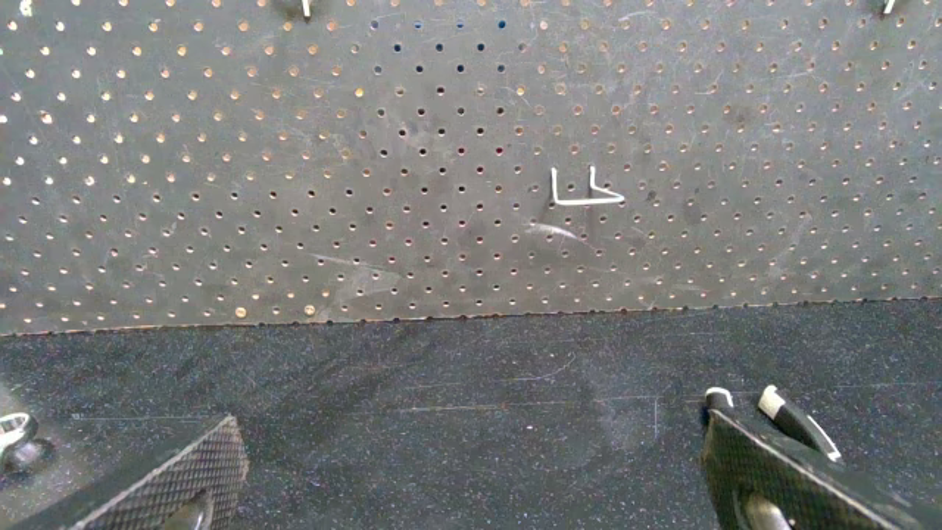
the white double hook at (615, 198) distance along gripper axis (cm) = 26.2
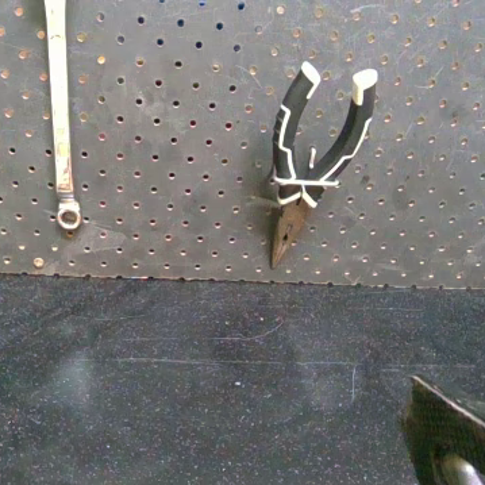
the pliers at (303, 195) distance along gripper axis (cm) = 22.5
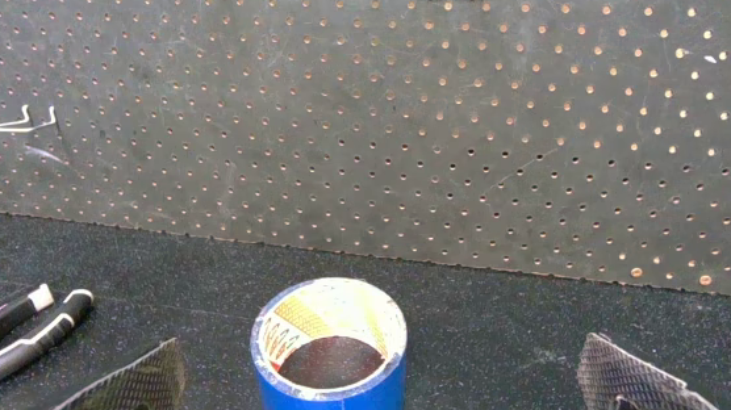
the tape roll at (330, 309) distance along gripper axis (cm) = 14.2
